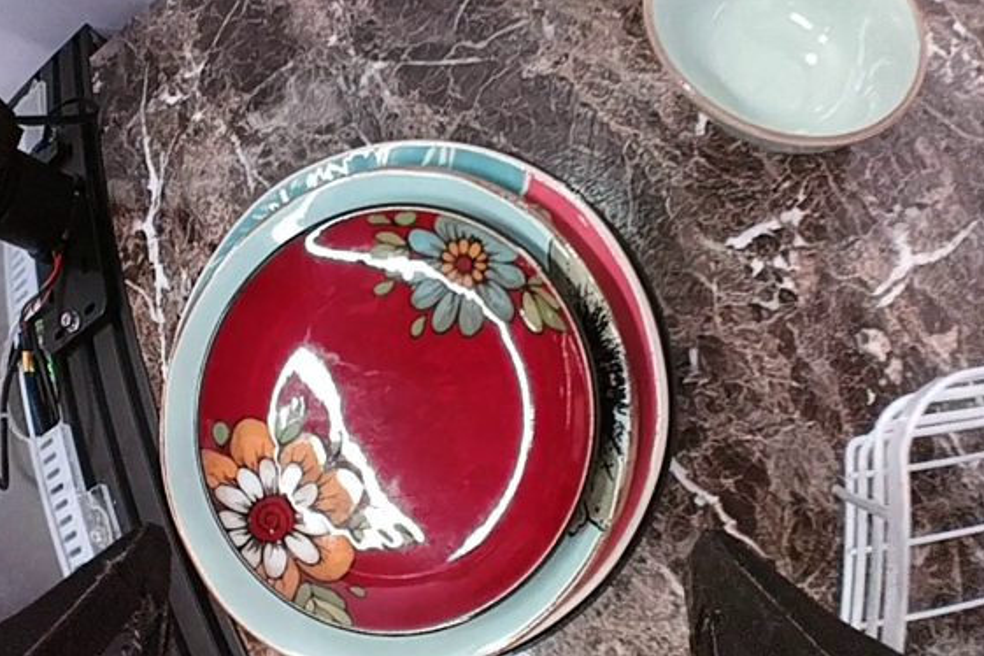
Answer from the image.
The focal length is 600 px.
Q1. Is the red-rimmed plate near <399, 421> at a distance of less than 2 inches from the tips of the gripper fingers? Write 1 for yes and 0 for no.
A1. 0

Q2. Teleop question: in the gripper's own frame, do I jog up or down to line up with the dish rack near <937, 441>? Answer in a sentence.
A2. To aim directly at the dish rack near <937, 441>, the end effector must shift, in its own frame, down.

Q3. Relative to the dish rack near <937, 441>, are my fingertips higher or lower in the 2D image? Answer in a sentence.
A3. The fingertips are lower in the 2D image.

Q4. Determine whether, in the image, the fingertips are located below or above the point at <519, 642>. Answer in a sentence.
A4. In the image, the fingertips are above the point at <519, 642>.

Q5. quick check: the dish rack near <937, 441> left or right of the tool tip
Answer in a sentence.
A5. Horizontally, the dish rack near <937, 441> is offset from the gripper to the right.

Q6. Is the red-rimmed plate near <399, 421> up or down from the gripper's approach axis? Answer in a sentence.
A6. In the tool frame, pointing straight at the red-rimmed plate near <399, 421> requires the gripper to move down.

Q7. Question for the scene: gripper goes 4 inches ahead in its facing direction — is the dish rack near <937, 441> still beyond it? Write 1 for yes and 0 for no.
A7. 0

